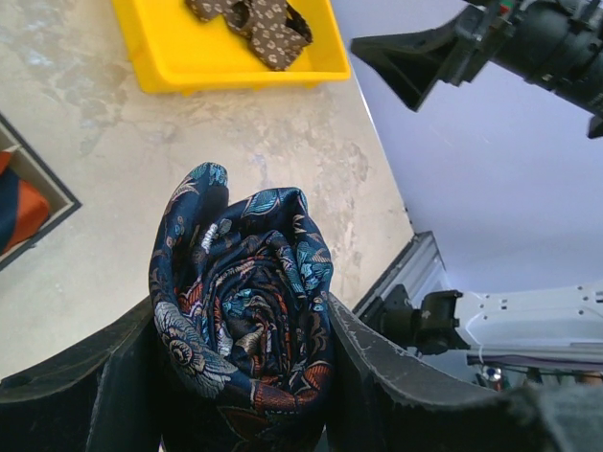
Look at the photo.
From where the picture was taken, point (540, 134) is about seven hundred forty-four millimetres away.
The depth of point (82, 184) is three hundred eighty-five millimetres.
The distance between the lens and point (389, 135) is eight hundred ninety-five millimetres.
